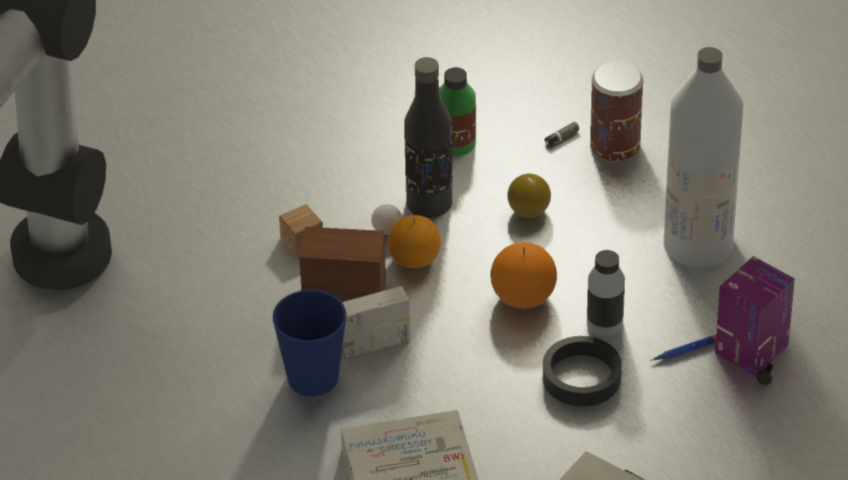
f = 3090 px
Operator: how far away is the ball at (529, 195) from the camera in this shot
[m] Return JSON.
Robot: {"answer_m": 3.89}
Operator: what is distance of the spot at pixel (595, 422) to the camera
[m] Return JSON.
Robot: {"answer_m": 3.68}
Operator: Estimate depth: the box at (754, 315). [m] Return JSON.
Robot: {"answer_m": 3.66}
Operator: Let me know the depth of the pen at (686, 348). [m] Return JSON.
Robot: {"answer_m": 3.75}
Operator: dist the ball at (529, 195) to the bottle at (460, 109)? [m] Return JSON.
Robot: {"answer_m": 0.16}
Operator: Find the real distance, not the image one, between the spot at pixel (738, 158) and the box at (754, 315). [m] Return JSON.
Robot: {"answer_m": 0.22}
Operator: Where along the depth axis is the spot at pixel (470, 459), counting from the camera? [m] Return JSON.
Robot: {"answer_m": 3.59}
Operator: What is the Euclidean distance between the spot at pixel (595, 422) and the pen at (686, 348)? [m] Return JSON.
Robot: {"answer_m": 0.16}
